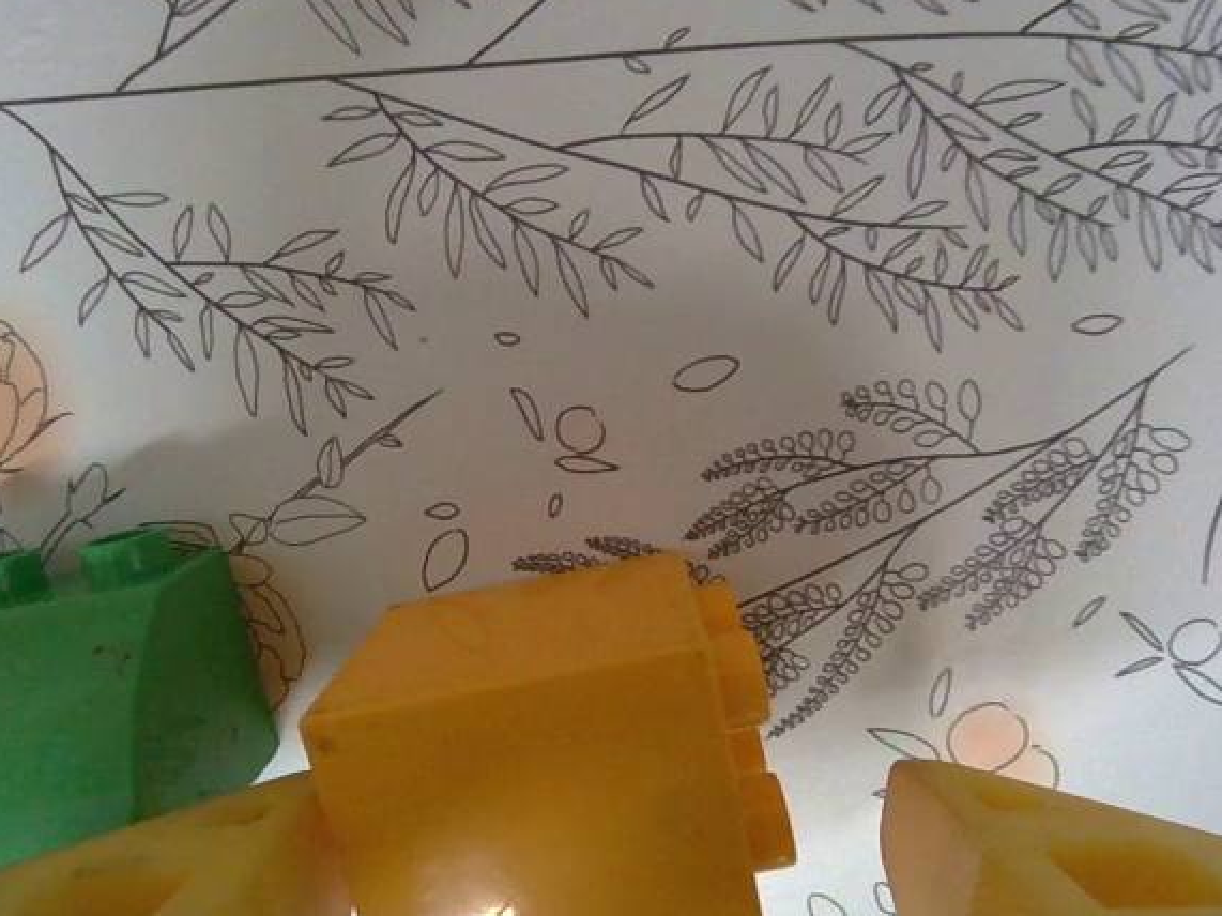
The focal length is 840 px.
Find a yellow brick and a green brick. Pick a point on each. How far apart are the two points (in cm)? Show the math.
Yellow brick: at (542, 799), depth ≈ 7.6 cm
Green brick: at (60, 713), depth ≈ 8.2 cm
Difference in the image plane ≈ 4.9 cm
Depth difference = 8.2 − 7.6 = 0.6 cm
Distance = √(difference in the image plane² + depth difference²) = √(4.9² + 0.6²) = 4.9 cm
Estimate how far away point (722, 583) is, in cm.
10.5
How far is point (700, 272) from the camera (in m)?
0.099
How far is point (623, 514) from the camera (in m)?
0.104
